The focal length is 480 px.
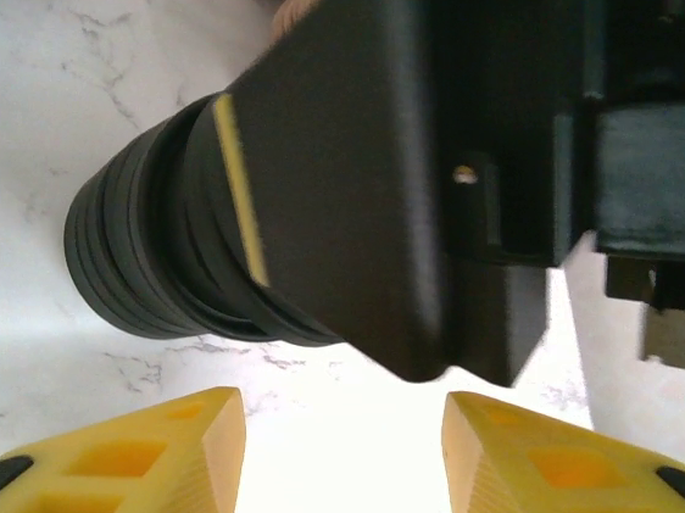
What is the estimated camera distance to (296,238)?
0.261ft

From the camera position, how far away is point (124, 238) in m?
0.156

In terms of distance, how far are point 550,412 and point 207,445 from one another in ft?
1.697

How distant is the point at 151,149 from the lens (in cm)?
14.3

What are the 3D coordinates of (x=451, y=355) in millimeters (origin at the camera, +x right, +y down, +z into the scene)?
(17, 15, 73)

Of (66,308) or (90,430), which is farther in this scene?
(66,308)

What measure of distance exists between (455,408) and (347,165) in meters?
0.048

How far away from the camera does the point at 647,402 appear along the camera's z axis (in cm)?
59.7

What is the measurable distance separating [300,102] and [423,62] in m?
0.019

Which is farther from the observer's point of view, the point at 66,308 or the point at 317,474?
the point at 317,474

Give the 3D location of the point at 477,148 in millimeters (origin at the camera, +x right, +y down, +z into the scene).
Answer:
(17, -14, 62)

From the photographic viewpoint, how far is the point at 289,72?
0.068 m

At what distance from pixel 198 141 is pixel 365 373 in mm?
224

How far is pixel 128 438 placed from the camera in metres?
0.070

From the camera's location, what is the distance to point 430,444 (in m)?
0.350

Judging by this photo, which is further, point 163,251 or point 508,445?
point 163,251

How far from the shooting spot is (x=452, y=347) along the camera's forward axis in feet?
0.240

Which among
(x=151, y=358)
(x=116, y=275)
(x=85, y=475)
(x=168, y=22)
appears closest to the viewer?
(x=85, y=475)

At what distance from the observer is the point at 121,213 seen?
156mm

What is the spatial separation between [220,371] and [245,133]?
7.36 inches

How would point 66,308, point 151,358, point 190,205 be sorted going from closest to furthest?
1. point 190,205
2. point 66,308
3. point 151,358

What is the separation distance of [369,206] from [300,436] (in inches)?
9.12

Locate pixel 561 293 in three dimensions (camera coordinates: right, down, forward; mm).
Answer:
(271, 45, 588)
